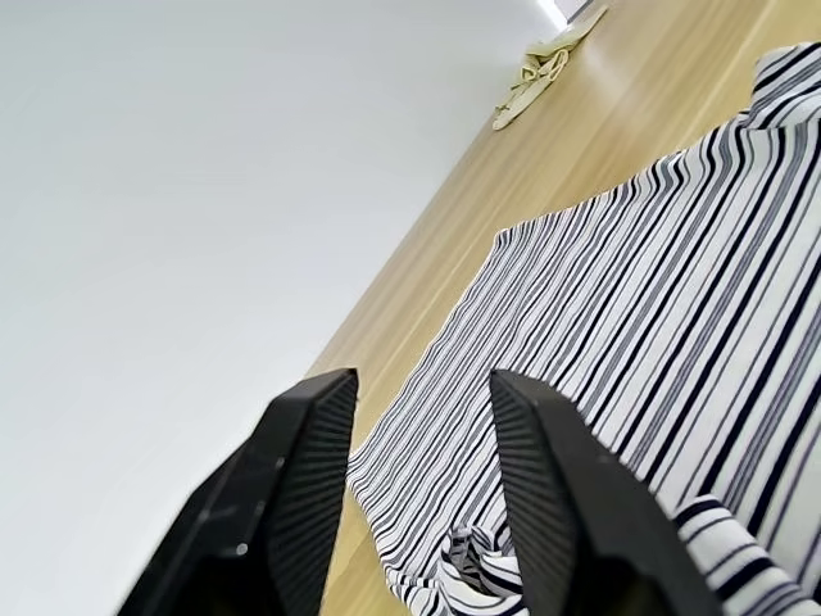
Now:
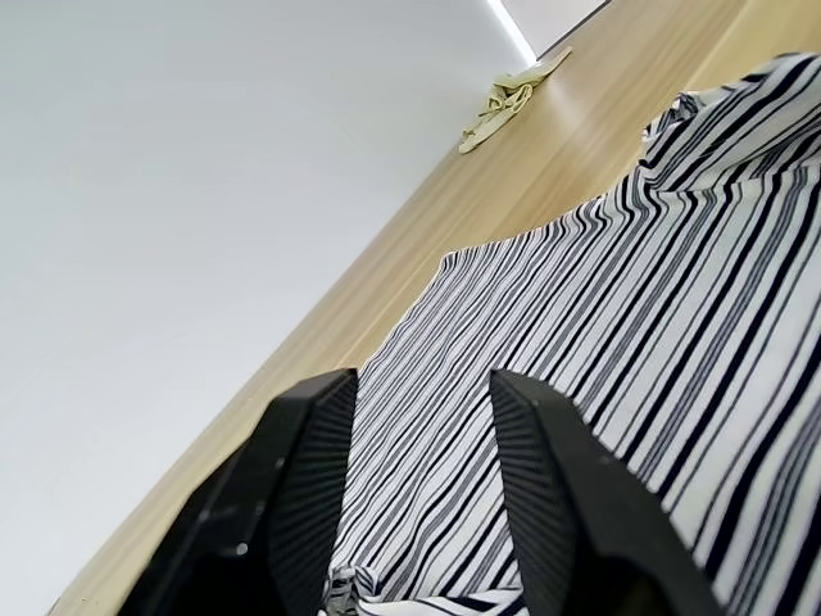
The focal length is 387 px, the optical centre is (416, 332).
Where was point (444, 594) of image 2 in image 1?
hidden
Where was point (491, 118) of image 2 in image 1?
[526, 90]
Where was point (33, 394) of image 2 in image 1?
[116, 396]
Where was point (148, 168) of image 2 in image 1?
[198, 177]
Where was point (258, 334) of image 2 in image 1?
[310, 327]
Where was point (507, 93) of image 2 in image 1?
[540, 61]
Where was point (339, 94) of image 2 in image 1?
[369, 83]
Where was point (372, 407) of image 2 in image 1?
[438, 390]
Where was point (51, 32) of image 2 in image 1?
[97, 52]
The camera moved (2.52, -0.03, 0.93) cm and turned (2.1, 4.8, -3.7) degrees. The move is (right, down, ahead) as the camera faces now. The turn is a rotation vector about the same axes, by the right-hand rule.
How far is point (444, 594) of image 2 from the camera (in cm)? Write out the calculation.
In image 1: hidden, so can't triangulate
Depth by eye ≈ 17.1 cm
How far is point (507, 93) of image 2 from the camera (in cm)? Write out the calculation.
In image 1: (540, 61)
Lens distortion: small
Corrected for the turn = (540, 61) rotated by (-2.1, -4.8, 3.7) degrees = (518, 95)
Shift in x = 518 - 507 = 11 px
Pixels from centre = 518 - 416 = 102 px
Depth = (focal length × move right - pixels from centre × move ahead) / shift = (387 × 2.52 - 102 × 0.93) / 11 = (975.24 - 94.86) / 11 = 880.38 / 11 = 80.0 cm
